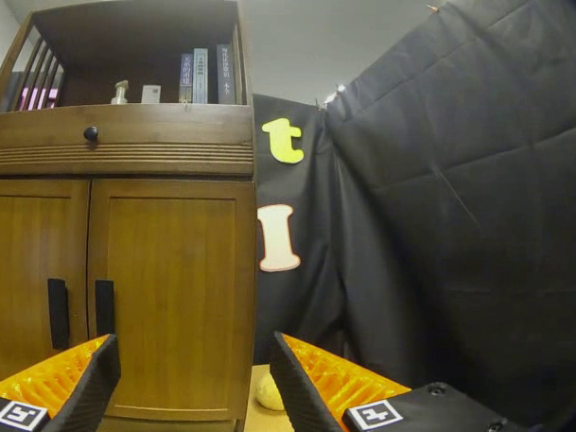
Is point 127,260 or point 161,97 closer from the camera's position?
point 127,260

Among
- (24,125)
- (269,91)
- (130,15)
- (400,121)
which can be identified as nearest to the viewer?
(24,125)

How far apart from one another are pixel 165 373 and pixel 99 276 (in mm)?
232

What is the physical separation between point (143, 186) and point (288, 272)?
92.2cm

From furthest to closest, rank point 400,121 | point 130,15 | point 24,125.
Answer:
point 400,121 → point 130,15 → point 24,125

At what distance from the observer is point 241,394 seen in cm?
48.7

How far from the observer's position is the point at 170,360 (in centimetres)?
44.0

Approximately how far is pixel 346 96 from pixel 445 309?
1.075 m

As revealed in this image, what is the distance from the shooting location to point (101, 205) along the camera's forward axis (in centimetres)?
42.2

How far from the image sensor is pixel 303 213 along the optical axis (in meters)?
1.359

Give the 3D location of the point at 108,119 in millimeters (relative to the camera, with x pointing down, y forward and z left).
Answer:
(-197, 438, 304)

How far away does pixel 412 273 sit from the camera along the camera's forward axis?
0.986 m

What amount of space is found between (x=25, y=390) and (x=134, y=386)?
48.7cm

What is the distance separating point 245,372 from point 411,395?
48.9 cm

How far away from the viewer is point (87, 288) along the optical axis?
0.401m

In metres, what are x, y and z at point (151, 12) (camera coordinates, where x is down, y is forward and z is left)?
(-0.625, 0.579, 0.308)

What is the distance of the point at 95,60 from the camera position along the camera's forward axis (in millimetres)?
702

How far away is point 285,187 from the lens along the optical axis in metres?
1.346

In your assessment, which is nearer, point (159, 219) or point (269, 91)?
point (159, 219)

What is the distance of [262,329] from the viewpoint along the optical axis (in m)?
1.192

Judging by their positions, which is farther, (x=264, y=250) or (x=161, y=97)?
(x=264, y=250)

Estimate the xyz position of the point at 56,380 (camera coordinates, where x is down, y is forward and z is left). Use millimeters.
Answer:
(75, 75, 82)

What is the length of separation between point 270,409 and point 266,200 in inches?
35.79
